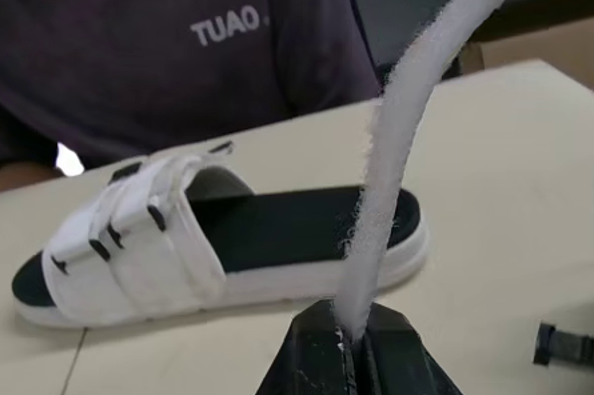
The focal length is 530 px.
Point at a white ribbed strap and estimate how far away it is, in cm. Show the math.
Position in the image: (134, 256)
Edge pixels: (137, 174), (161, 316)
Size in the image = √((161 - 137)² + (316 - 174)²) = 144 px
Physical size ≈ 8.3 cm
Distance = focal length × physical size / size in the image = 530 × 8.3 / 144 = 30.5 cm
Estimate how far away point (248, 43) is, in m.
0.594
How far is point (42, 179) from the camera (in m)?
0.674
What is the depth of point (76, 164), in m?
0.674
